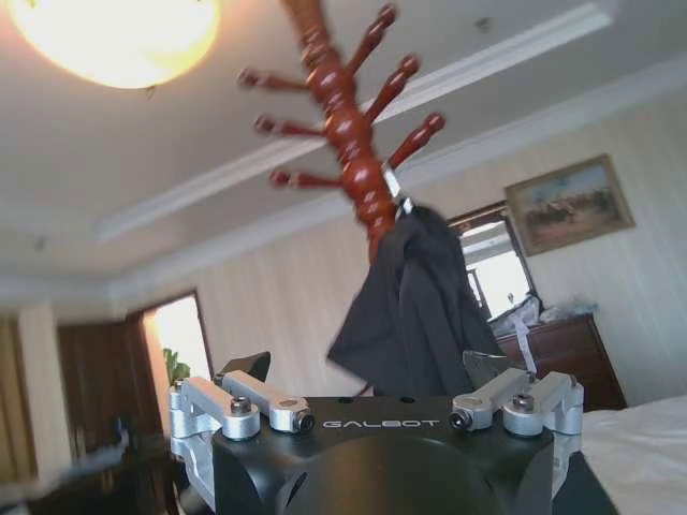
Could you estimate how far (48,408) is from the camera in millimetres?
3819

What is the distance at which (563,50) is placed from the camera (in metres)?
2.701

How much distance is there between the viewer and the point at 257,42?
2138 millimetres

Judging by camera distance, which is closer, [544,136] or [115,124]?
[115,124]

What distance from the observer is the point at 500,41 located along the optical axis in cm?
260.9

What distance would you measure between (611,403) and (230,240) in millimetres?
3525

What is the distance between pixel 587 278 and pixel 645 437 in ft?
7.802

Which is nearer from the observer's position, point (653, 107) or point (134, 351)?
point (653, 107)

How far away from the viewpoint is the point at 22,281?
151.66 inches

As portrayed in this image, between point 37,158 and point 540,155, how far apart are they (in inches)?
142.77

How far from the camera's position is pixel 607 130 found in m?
3.390

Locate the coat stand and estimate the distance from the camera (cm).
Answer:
(350, 150), 68.6 cm

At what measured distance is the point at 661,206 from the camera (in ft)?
10.550

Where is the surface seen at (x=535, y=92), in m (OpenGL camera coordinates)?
(1.430, 1.286, -3.172)

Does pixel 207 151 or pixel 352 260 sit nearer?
pixel 207 151

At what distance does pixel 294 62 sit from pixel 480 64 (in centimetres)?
121.7

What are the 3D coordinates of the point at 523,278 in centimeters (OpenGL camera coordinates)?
(143.9, -12.3, -341.8)

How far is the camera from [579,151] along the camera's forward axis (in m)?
3.434
